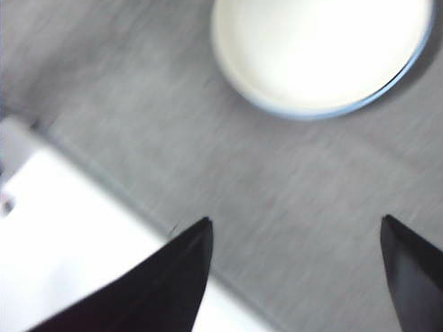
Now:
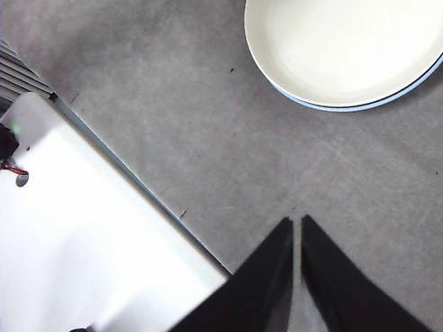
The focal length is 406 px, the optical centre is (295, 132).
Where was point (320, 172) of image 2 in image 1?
[306, 179]
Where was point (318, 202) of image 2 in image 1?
[307, 209]
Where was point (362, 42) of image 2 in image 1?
[337, 45]
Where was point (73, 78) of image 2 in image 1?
[46, 104]
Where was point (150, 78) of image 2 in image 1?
[125, 98]
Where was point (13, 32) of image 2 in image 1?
out of view
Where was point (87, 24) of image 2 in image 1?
[57, 48]
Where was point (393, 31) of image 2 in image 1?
[367, 31]
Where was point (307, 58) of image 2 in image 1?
[283, 64]
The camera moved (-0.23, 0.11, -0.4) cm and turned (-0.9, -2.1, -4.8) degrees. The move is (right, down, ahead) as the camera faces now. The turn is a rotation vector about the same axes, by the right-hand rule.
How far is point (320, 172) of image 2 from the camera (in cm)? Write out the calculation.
Match in image 1: (306, 179)
Lens distortion: small
Corrected for the turn = (306, 179) rotated by (0.9, 2.1, 4.8) degrees = (317, 174)
Parallax in x = 317 - 320 = -3 px, too small to triangulate
Estimated depth ≈ 37.0 cm
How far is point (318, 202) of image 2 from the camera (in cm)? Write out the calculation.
Match in image 1: (307, 209)
Lens distortion: small
Corrected for the turn = (307, 209) rotated by (0.9, 2.1, 4.8) degrees = (316, 204)
Parallax in x = 316 - 318 = -2 px, too small to triangulate
Estimated depth ≈ 36.2 cm
